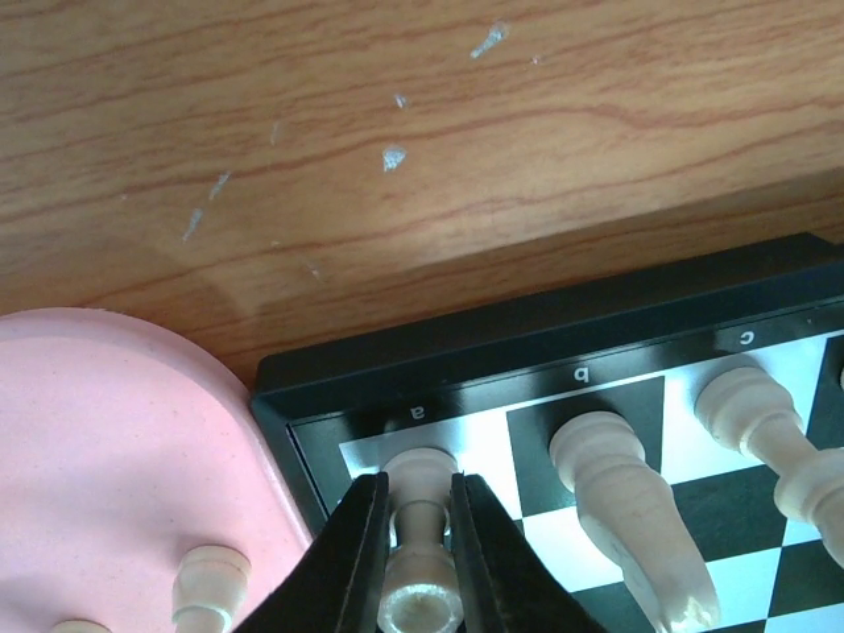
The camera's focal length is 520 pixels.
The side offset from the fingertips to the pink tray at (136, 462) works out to 0.064m to the left.
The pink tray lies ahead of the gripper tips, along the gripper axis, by 0.019m.
